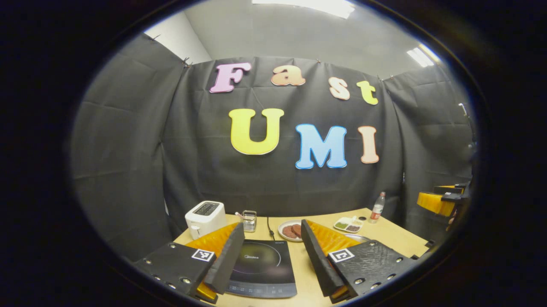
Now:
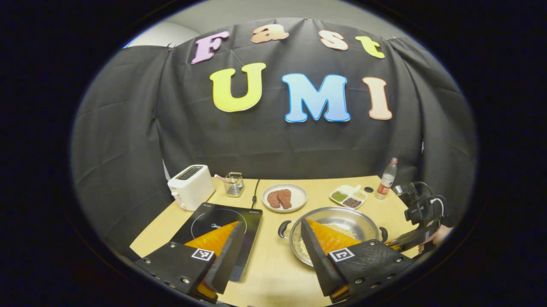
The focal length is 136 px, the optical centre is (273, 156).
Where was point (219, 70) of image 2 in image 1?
[239, 107]
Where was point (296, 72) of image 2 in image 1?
[308, 123]
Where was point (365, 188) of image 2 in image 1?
[359, 218]
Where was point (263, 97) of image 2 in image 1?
[278, 144]
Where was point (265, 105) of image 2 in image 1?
[279, 151]
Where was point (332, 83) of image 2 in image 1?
[335, 134]
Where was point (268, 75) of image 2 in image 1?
[284, 122]
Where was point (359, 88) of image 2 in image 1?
[354, 137]
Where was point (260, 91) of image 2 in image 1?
[278, 138]
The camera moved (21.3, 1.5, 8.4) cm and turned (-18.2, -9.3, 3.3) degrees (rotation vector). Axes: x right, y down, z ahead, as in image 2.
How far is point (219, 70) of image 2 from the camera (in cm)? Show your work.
In image 1: (239, 107)
Lens distortion: too large to triangulate
Estimated depth ≈ 64.2 cm
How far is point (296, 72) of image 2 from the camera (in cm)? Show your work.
In image 1: (308, 123)
Lens distortion: too large to triangulate
Estimated depth ≈ 62.1 cm
